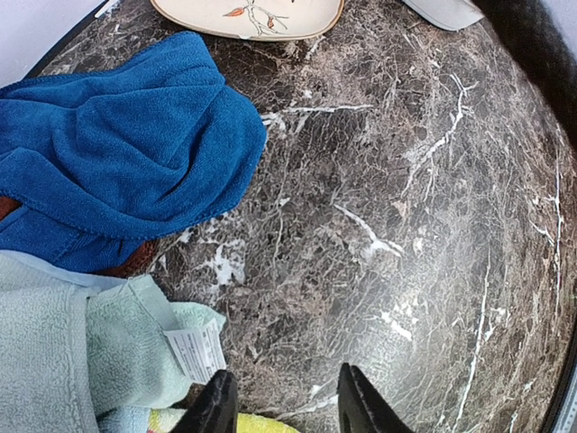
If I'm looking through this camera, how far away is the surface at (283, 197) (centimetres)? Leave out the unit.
22.8
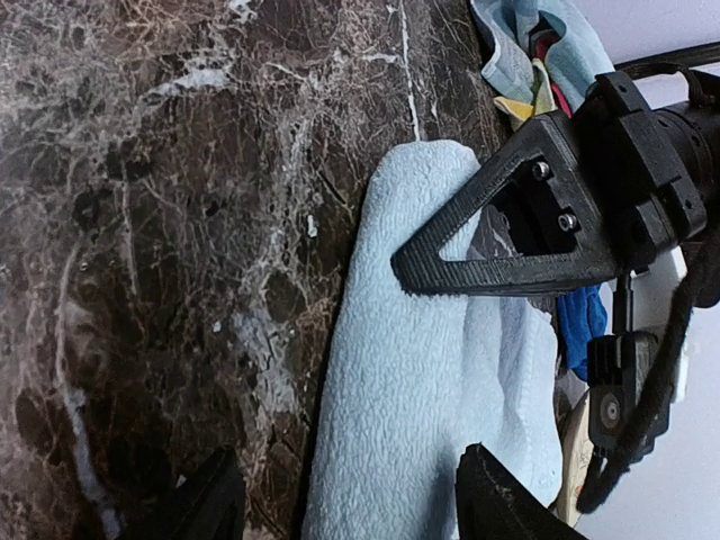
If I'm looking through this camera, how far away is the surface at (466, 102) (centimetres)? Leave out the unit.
25.9
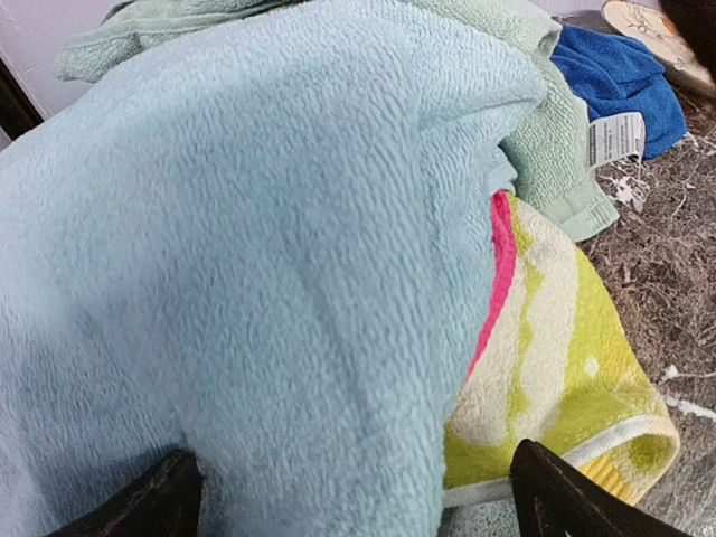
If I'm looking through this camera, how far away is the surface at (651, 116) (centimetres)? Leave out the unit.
19.0
